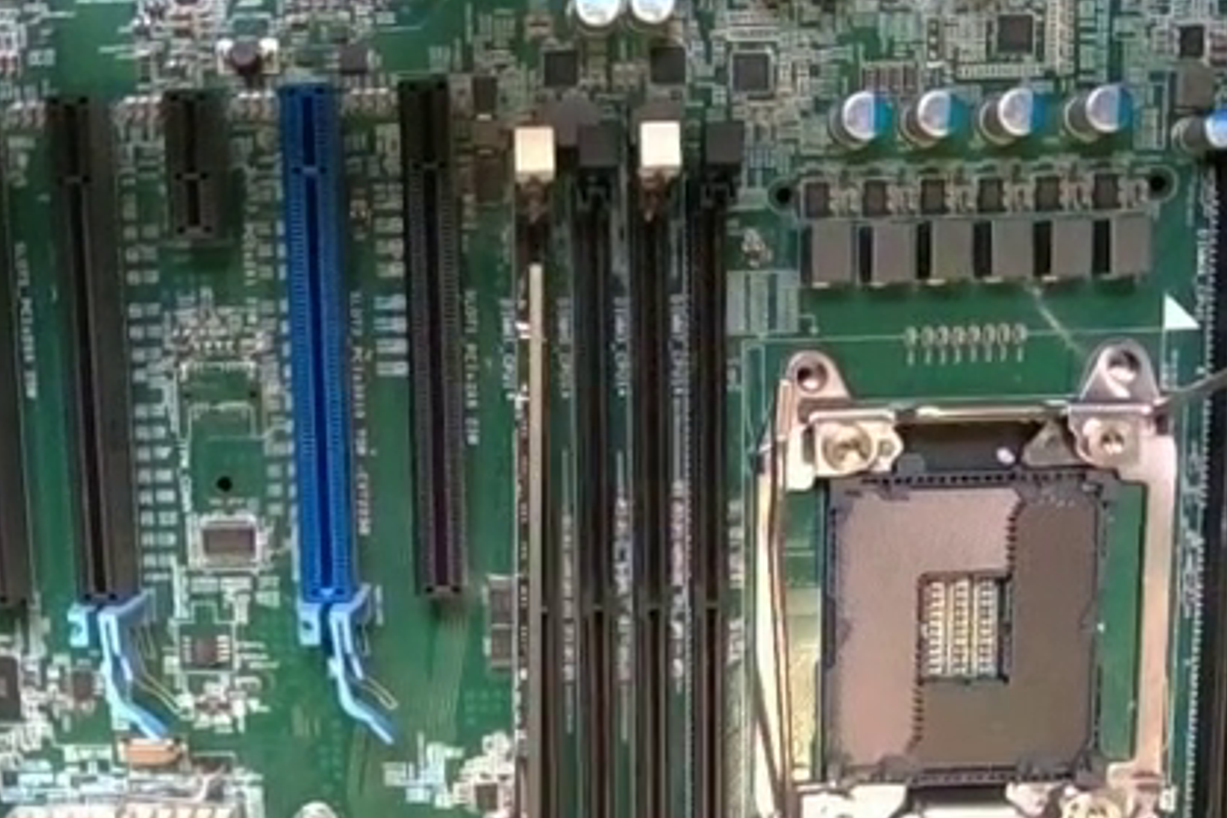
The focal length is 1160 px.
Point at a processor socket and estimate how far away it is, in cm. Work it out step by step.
Location: (966, 619)
Edges: (750, 618), (1171, 608)
Apparent size = sqrt((1171 - 750)^2 + (618 - 608)^2) = 421 px
Real size ≈ 7.8 cm
Distance = focal length * real size / apparent size = 1160 * 7.8 / 421 = 21.5 cm
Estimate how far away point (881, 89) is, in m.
0.204
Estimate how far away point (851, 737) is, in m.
0.215
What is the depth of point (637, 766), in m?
0.217
